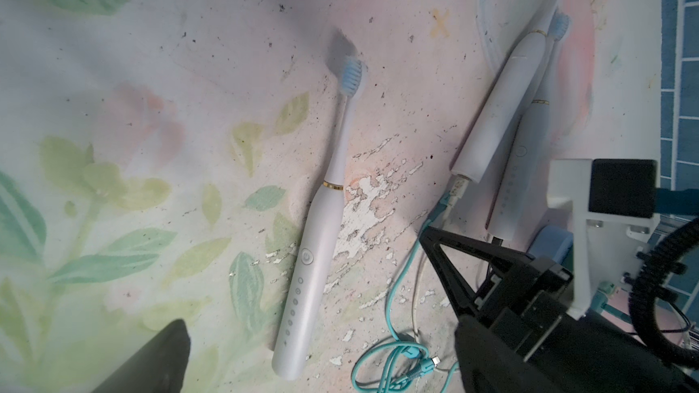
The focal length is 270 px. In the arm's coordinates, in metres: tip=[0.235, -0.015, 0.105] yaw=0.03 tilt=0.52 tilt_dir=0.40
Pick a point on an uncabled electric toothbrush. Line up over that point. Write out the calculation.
Uncabled electric toothbrush: pixel (326, 210)
Going straight down, the gripper lands at: (252, 213)
Error right in the image ≈ 0.043 m
Error up in the image ≈ 0.000 m
Image right, in the arm's axes = (cos(yaw), sin(yaw)) = (cos(0.03), sin(0.03)) = (1.000, 0.030)
Image up, in the arm's axes = (-sin(yaw), cos(yaw)) = (-0.030, 1.000)
Move = error right * image right + error up * image up = 0.043 * (1.000, 0.030) + 0.000 * (-0.030, 1.000) = (0.043, 0.001) m
Goal = tip + move = (0.235, -0.015) + (0.043, 0.001) = (0.278, -0.014) m
Length of the move = sqrt(0.043^2 + 0.001^2) = 0.043 m
Lined up before moving (within 0.02 m)? 0.043 >= 0.02, so no
